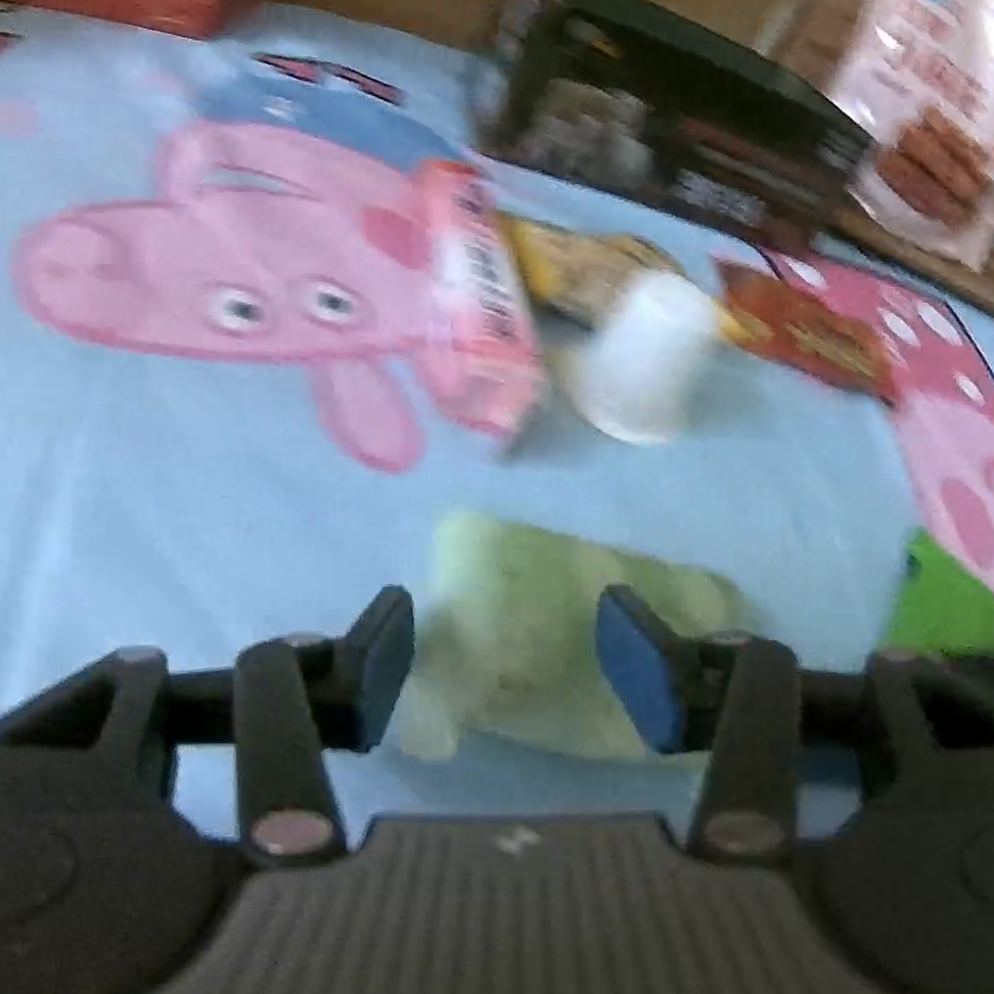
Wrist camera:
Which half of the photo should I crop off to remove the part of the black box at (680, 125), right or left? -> Right.
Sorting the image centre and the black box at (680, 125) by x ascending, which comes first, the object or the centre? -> The centre.
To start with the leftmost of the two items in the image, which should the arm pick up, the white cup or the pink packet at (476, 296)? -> The pink packet.
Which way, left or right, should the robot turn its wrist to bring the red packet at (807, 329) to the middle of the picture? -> Right.
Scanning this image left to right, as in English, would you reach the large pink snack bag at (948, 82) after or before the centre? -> After.
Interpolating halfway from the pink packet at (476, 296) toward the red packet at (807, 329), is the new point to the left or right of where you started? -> Right.
